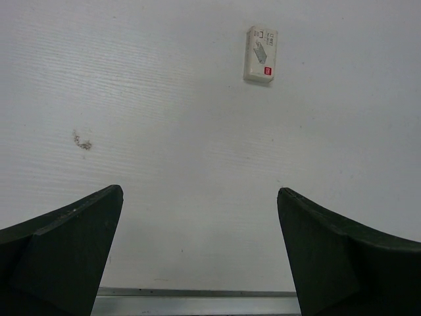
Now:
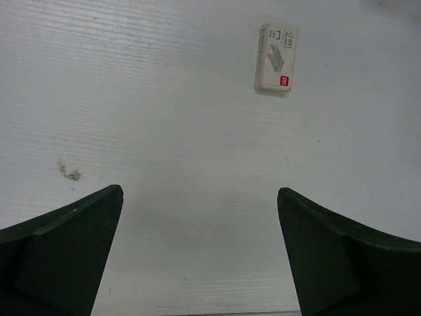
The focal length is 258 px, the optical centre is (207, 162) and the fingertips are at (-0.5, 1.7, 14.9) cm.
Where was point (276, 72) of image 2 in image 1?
[261, 63]
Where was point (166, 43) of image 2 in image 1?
[170, 39]
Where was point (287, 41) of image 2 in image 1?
[269, 39]
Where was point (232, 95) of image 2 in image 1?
[225, 84]
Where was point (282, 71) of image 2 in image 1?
[266, 63]
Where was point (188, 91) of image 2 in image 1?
[188, 78]
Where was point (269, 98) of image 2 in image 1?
[256, 87]
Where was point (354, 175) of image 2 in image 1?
[335, 159]
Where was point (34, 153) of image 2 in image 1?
[53, 123]
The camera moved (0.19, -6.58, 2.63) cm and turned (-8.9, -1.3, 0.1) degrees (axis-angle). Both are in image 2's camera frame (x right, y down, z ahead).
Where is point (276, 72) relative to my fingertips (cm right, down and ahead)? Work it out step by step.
In image 1: (261, 63)
Lens distortion: small
With the camera's turn undone = (261, 63) rotated by (8.9, 1.3, -0.1) degrees = (271, 13)
Shift in y = 13 - 72 = -59 px
Pixels from centre = 13 - 162 = -149 px
Depth = (focal length * move down - pixels from centre * move ahead) / shift = (258 * (-6.58) - (-149) * 2.63) / (-59) = (-1697.64 - (-391.87)) / (-59) = -1305.77 / (-59) = 22.1 cm
Right of the camera = (x - centre x) * depth / focal length = (276 - 207) * 22.1 / 258 = 5.9 cm
Down from the camera = (y - centre y) * depth / focal length = (72 - 162) * 22.1 / 258 = -7.7 cm
Offset = (right, down, depth) - fingertips = (5.9, -7.7, 22.1) - (-0.5, 1.7, 14.9) = (6.4, -9.4, 7.2) cm
Would the fingertips close on that exact spot? no
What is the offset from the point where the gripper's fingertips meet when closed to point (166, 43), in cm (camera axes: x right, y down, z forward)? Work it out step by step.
In image 1: (170, 39)
Lens distortion: small
With the camera's turn undone = (170, 39) rotated by (8.9, 1.3, -0.1) degrees = (173, -14)
Shift in y = -14 - 43 = -57 px
Pixels from centre = -14 - 162 = -176 px
Depth = (focal length * move down - pixels from centre * move ahead) / shift = (258 * (-6.58) - (-176) * 2.63) / (-57) = (-1697.64 - (-462.88)) / (-57) = -1234.76 / (-57) = 21.7 cm
Right of the camera = (x - centre x) * depth / focal length = (166 - 207) * 21.7 / 258 = -3.4 cm
Down from the camera = (y - centre y) * depth / focal length = (43 - 162) * 21.7 / 258 = -10.0 cm
Offset = (right, down, depth) - fingertips = (-3.4, -10.0, 21.7) - (-0.5, 1.7, 14.9) = (-2.9, -11.7, 6.8) cm
Would the fingertips close on that exact spot? no
